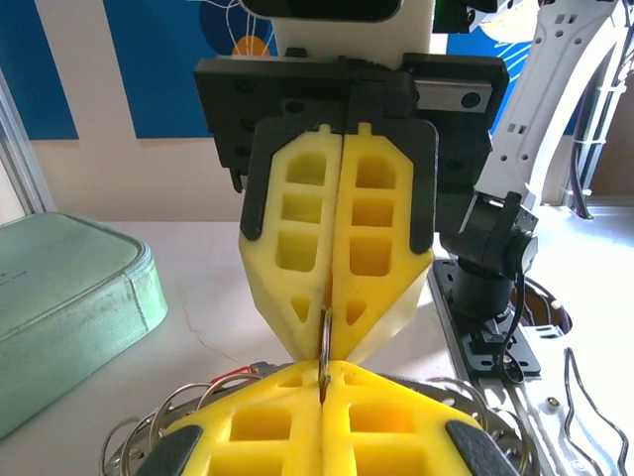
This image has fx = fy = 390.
[request] Identify the one closer to the camera: the surface at (10,257) or the surface at (298,161).
[reply] surface at (298,161)
[request] distance from the surface at (39,152) to the surface at (512,396)? Report lengths in mm. Just the number.
[reply] 863
[request] In this picture, how far from the camera is the surface at (579,194)? Report lengths in mm. Just the number.
[reply] 653
[request] How far back from the lens is the surface at (400,88)? Report lengths in mm. Just the number.
[reply] 115
[request] please estimate depth for the surface at (265,109)
Report lengths in mm. Just the number.
[reply] 130
[request] From the camera, how far is the surface at (512,396)? Report lengths in mm. Just the number.
[reply] 355
[request] What is the true 3D distance from the surface at (400,88) to the surface at (265,109)? Report lengths in mm. Just the number.
[reply] 44
